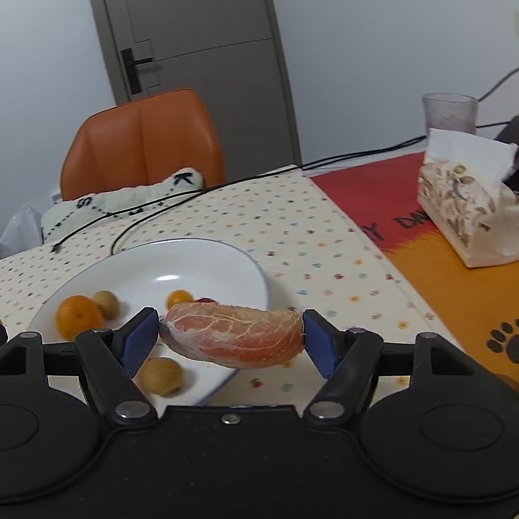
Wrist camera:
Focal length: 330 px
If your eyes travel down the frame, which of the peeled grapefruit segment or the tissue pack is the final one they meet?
the peeled grapefruit segment
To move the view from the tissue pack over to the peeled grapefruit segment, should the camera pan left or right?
left
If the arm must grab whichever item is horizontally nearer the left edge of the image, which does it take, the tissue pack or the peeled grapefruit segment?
the peeled grapefruit segment
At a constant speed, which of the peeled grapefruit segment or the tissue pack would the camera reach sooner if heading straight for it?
the peeled grapefruit segment
